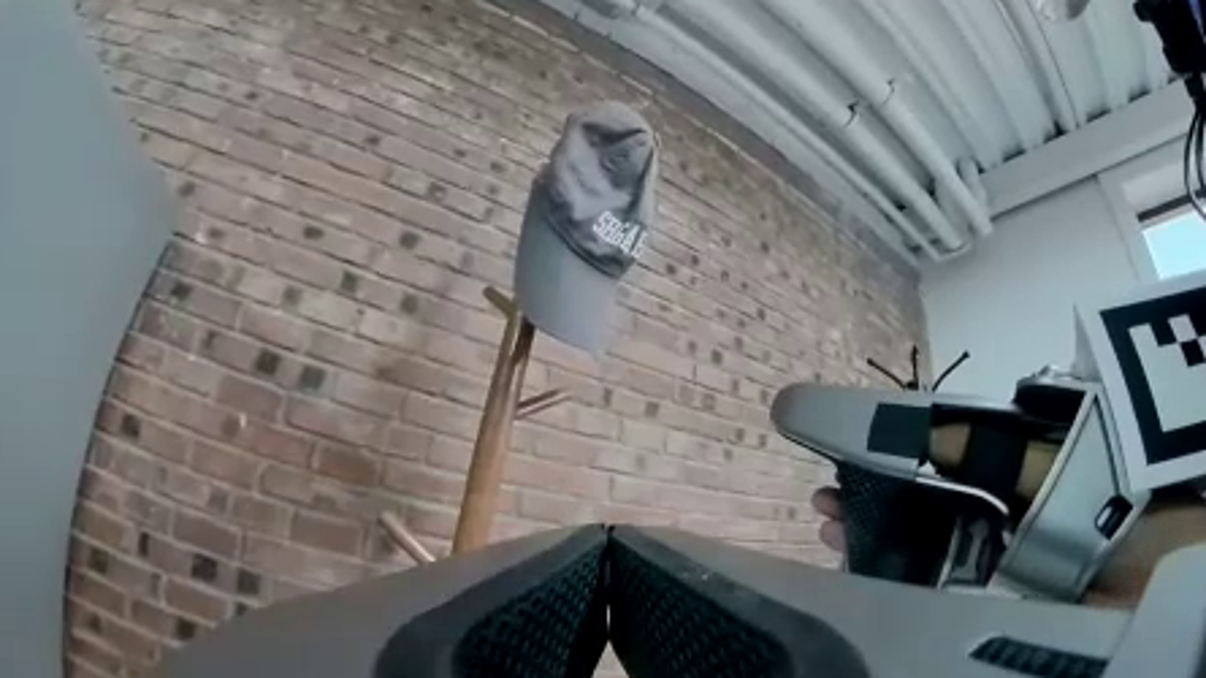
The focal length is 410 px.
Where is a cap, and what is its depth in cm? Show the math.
Position in the image: (589, 210)
Endpoints: (530, 198), (644, 242)
Span in the image = sqrt((644 - 530)^2 + (242 - 198)^2) = 122 px
Actual span: about 11.4 cm
Depth = focal length * actual span / span in the image = 410 * 11.4 / 122 = 38.3 cm
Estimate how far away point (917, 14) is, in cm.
108.9
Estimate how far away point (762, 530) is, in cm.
95.8
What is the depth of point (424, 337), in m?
0.704
